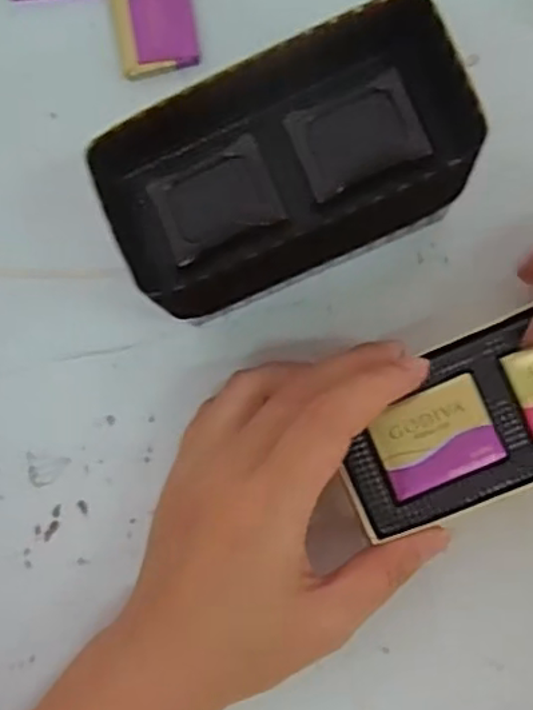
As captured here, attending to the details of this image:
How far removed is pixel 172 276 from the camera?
0.849 ft

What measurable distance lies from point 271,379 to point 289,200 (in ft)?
0.19

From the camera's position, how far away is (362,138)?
0.25 m

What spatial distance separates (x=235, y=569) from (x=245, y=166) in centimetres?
13.1

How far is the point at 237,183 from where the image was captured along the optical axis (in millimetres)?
260

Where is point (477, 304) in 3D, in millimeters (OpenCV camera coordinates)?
(77, -17, 283)

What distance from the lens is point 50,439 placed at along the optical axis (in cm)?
30.2

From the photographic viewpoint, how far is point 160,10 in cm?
32.1

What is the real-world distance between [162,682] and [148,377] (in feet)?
0.39

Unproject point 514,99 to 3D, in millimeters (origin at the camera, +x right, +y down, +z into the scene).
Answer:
(94, -96, 305)

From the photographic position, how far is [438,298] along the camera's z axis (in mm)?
289

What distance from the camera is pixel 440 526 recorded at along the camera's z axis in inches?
10.08

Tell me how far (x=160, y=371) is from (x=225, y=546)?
0.314 ft

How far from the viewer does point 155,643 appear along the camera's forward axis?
24.1 cm

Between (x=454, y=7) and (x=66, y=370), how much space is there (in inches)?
8.20

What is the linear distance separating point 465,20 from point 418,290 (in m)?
0.11

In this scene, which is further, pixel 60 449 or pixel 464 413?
pixel 60 449

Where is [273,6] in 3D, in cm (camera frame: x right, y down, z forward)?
(0.2, -13.8, 32.2)

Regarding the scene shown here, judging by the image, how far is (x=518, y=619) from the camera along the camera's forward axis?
10.74 inches
